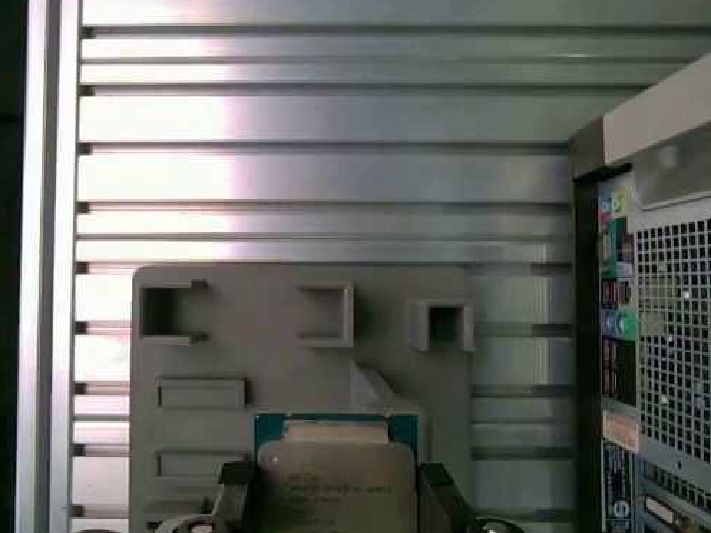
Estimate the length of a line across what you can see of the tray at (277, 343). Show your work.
Actual size ≈ 21.9 cm
Edge pixels: (131, 399), (472, 396)
Size in the image = √((472 − 131)² + (399 − 396)²) = 341 px
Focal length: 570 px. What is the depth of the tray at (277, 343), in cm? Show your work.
Depth = focal length × actual size ÷ size in the image = 570 × 21.9 ÷ 341 = 36.6 cm
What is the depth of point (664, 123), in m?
0.26
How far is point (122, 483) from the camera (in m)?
0.37
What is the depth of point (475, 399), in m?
0.37
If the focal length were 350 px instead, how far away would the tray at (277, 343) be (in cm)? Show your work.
Depth = focal length × actual size ÷ size in the image = 350 × 21.9 ÷ 341 = 22.5 cm
